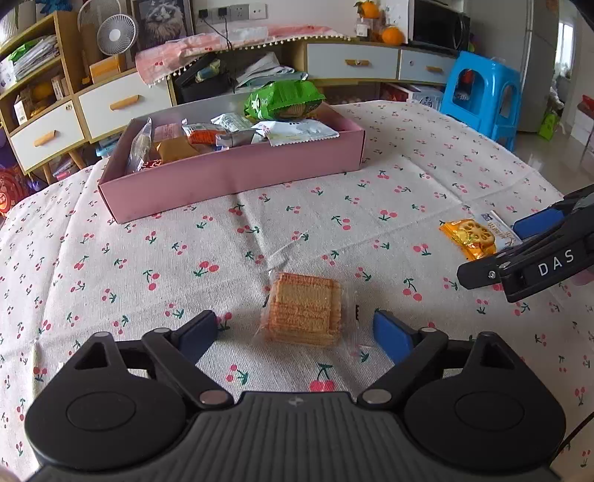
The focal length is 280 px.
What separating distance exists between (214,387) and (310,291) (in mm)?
88

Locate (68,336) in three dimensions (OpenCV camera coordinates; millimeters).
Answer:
(-161, 60, 140)

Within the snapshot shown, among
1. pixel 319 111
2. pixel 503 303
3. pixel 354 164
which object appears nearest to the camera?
pixel 503 303

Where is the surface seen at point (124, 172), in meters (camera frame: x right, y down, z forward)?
(-0.181, -0.085, 0.245)

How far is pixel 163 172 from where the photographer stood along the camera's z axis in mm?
200

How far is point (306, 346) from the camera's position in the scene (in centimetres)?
14.0

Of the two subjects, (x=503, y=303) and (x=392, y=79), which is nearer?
(x=503, y=303)

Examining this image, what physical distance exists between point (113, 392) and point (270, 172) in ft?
0.708

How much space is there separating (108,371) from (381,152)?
0.320 m

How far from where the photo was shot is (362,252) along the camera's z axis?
190mm

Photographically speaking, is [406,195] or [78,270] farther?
[406,195]

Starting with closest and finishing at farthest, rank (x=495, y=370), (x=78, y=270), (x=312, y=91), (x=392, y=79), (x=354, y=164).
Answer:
(x=495, y=370) < (x=78, y=270) < (x=312, y=91) < (x=354, y=164) < (x=392, y=79)

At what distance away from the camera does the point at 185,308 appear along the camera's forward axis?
0.518ft

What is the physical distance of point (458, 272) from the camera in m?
0.165

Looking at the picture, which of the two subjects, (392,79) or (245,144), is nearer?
(245,144)

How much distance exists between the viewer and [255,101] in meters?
0.265

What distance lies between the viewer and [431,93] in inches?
44.13

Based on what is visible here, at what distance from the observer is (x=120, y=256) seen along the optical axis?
19.1 cm

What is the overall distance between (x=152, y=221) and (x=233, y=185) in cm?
7.8

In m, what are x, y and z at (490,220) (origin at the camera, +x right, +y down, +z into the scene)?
(0.172, -0.028, 0.197)

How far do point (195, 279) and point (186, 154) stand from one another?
117 millimetres

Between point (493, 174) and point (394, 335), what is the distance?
29.4 cm

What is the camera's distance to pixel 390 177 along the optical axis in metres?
0.259
